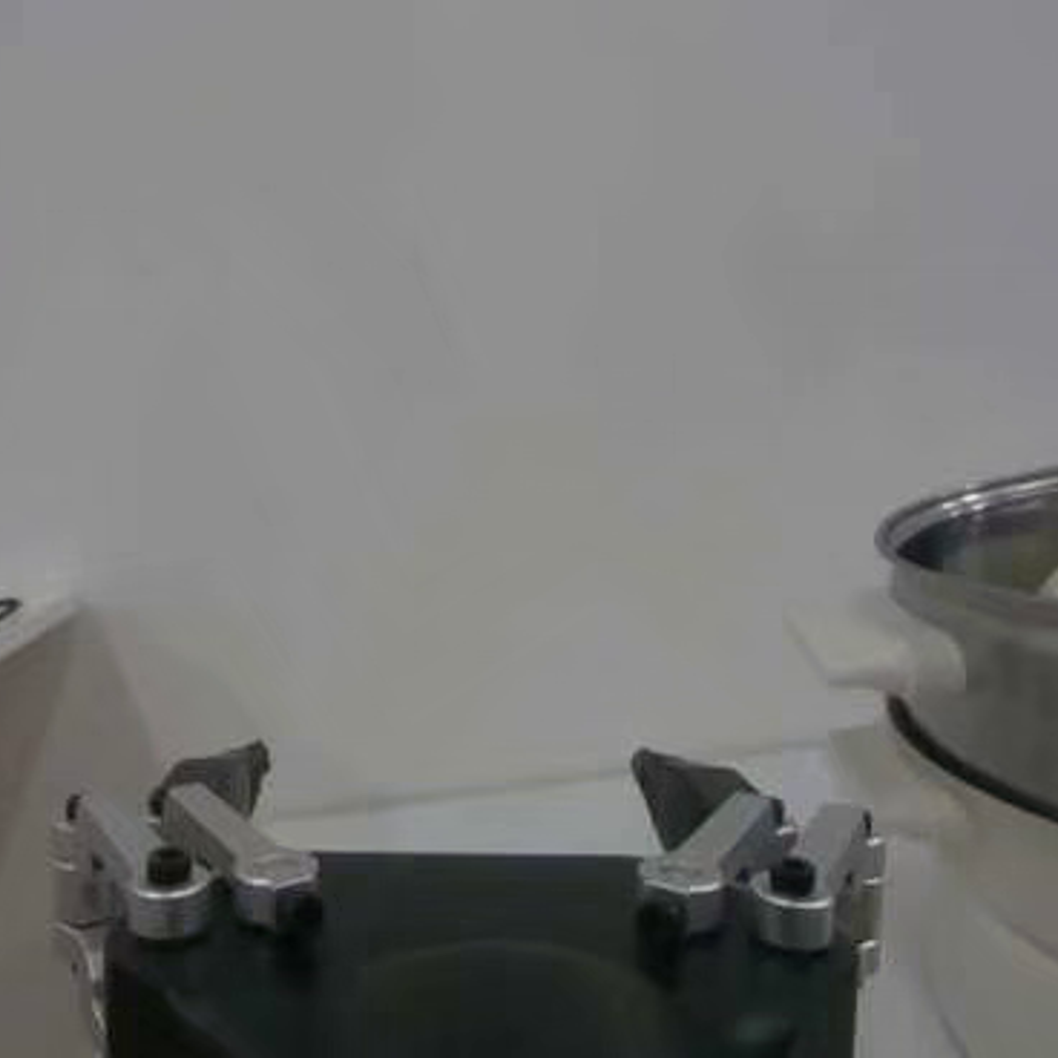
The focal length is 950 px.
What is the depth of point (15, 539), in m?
0.74
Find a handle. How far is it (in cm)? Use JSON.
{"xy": [869, 648], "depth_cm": 35.0}
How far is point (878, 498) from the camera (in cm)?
67.0
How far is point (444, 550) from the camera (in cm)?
70.5
